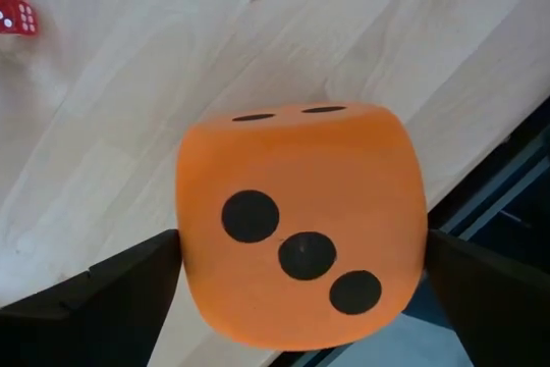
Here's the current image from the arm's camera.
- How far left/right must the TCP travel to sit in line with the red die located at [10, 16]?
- Left by 11.7 cm.
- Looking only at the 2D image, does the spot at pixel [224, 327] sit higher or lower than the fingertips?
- Lower.
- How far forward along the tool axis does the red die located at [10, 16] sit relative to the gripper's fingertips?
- Approximately 5.4 cm.
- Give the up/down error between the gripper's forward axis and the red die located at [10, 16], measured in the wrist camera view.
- Up by 7.5 cm.
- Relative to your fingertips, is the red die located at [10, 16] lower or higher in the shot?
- Higher.
